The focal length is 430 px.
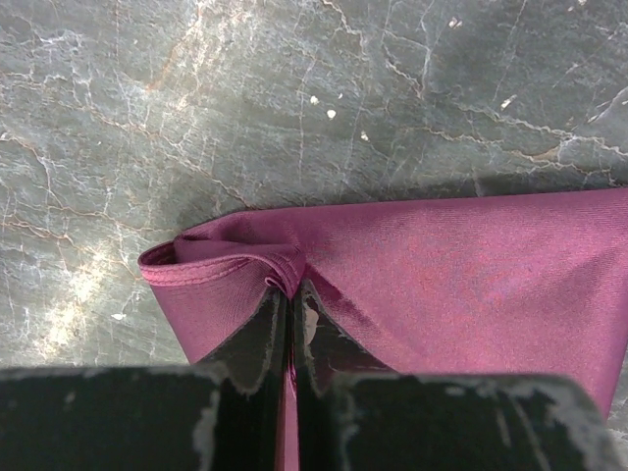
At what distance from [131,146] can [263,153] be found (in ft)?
0.159

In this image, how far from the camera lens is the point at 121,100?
0.143 m

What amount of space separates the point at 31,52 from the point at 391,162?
12.7 centimetres

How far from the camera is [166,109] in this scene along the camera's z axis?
144mm

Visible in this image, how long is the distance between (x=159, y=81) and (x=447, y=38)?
9.3 centimetres

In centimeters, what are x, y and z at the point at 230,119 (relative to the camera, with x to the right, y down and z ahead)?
(-2.9, -4.0, 14.4)

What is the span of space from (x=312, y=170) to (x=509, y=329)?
99 mm

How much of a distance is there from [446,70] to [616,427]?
184 mm

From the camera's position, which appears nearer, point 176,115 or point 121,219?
point 176,115

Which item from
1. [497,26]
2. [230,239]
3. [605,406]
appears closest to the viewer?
[497,26]

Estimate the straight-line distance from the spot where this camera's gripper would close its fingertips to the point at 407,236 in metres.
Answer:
0.047

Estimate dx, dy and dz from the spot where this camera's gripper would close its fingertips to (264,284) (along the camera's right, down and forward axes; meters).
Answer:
(-0.009, -0.002, 0.002)

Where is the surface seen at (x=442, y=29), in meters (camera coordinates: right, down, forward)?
(0.038, -0.062, 0.128)

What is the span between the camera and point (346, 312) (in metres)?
0.173

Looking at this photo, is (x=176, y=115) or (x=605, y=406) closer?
(x=176, y=115)

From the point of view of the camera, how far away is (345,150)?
0.147m

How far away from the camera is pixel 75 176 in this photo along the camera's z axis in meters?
0.158

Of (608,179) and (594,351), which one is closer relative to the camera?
(608,179)

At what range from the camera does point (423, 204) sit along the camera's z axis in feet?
0.499

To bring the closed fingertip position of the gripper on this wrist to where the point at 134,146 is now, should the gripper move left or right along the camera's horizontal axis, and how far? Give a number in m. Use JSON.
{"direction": "left", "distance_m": 0.057}

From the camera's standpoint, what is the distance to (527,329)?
0.168m

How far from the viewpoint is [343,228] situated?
15.6 cm

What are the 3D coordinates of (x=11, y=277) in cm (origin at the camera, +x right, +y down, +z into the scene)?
(-13.6, 1.9, 18.3)

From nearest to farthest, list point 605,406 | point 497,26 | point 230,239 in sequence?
point 497,26, point 230,239, point 605,406

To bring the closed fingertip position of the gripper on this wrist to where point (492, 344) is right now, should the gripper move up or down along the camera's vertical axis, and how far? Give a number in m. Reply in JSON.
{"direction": "down", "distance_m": 0.025}

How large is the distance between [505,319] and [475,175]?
0.059 m

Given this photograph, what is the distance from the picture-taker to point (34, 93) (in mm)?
144
